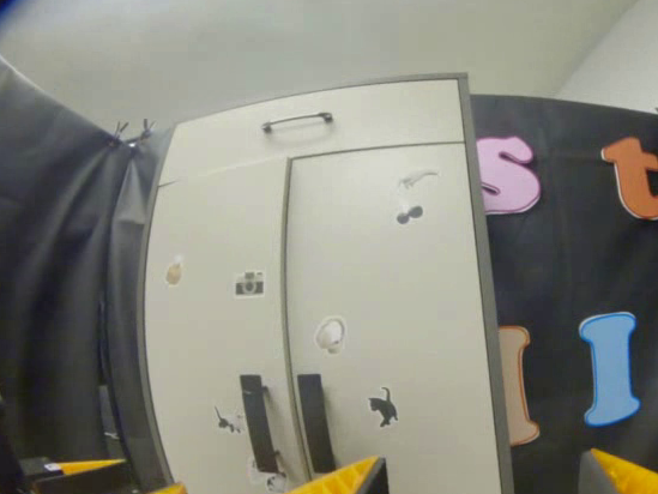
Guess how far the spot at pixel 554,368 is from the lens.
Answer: 69.3 cm
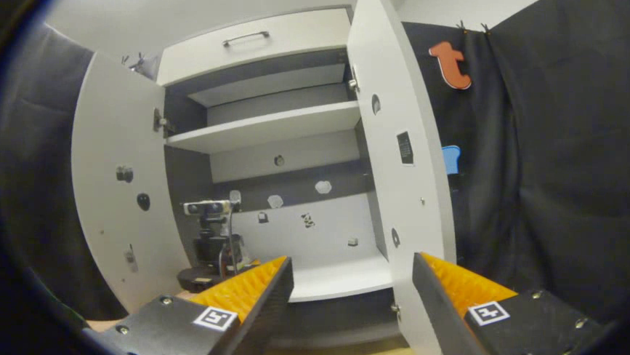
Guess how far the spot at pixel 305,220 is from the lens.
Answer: 74.2 cm
